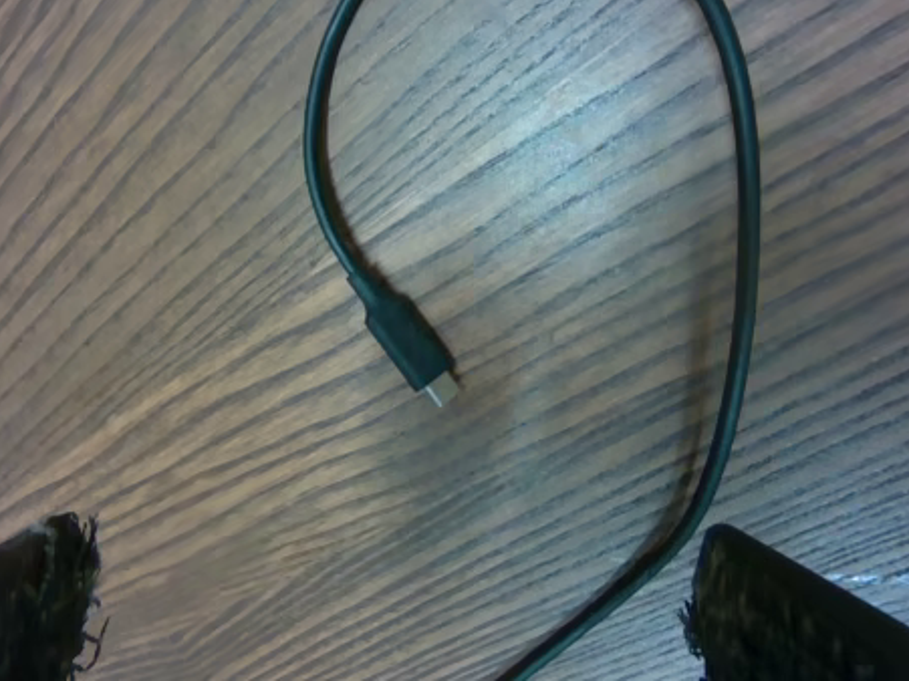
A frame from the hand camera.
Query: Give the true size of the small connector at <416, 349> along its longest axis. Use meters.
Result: 0.038
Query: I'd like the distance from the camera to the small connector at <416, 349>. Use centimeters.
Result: 17.0
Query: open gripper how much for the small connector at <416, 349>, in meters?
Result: 0.013
